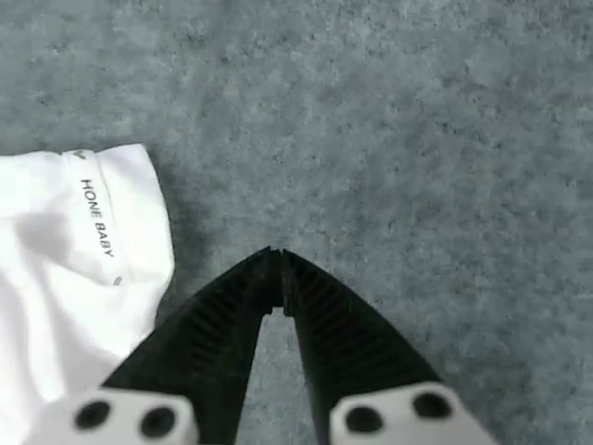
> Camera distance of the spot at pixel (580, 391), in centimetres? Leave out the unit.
18.9
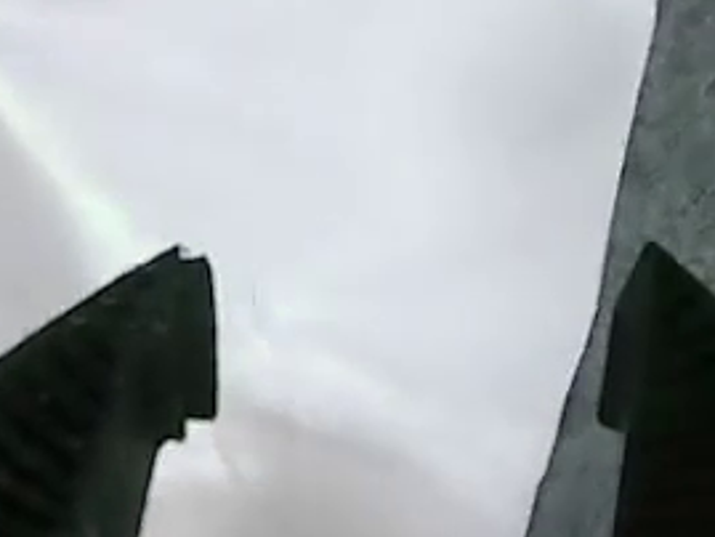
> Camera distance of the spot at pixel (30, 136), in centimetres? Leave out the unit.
19.1
